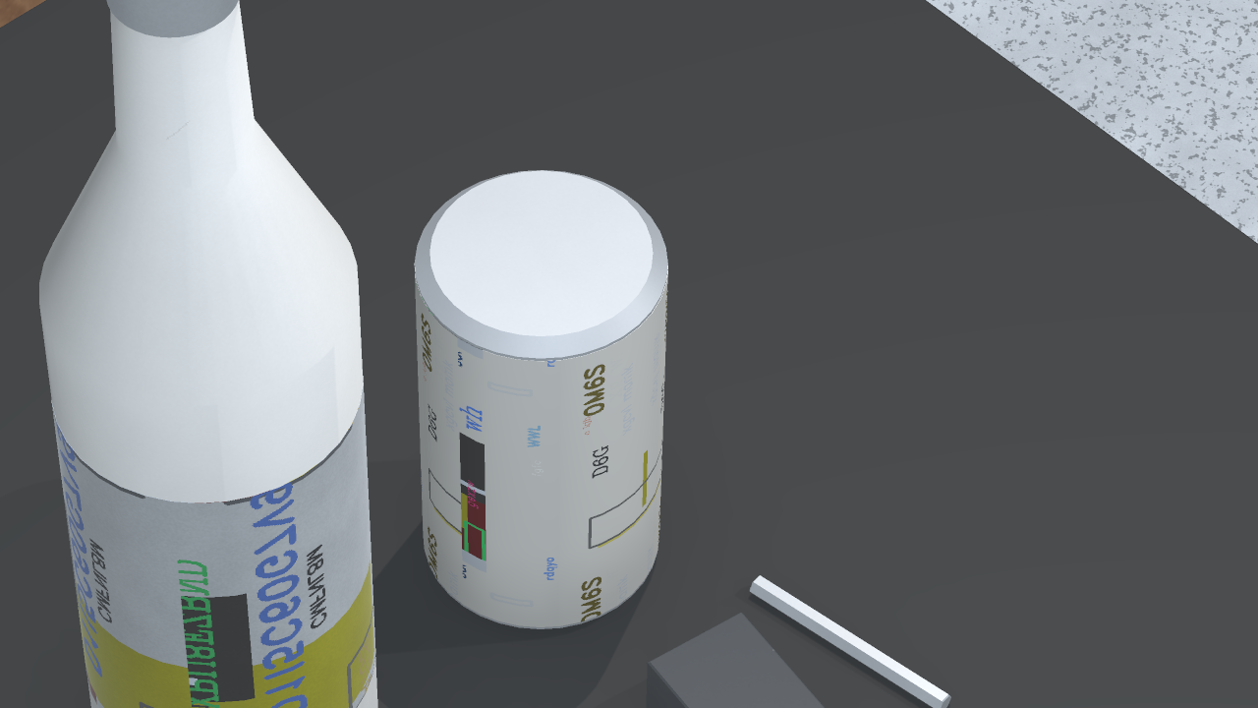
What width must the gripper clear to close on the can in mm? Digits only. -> 65
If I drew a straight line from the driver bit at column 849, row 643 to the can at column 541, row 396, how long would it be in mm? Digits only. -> 130
